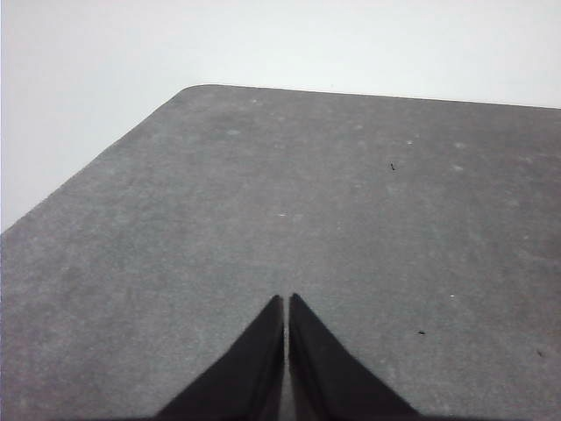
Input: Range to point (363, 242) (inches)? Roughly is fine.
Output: 13
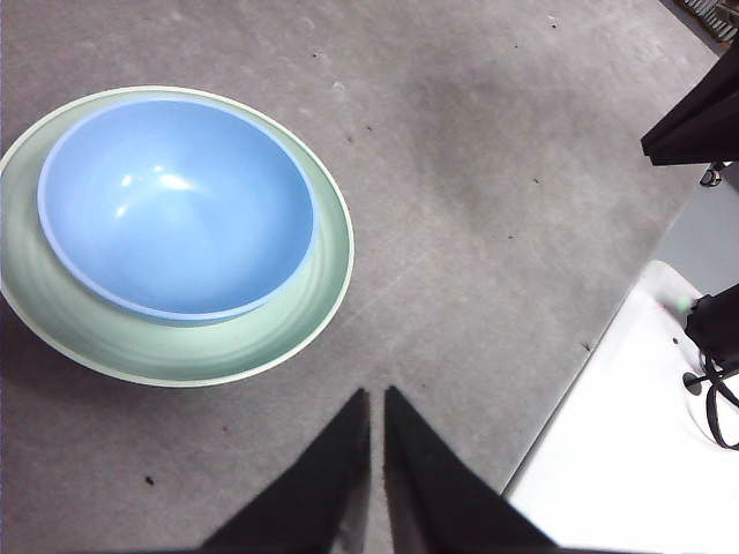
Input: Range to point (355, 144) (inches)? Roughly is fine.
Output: 16
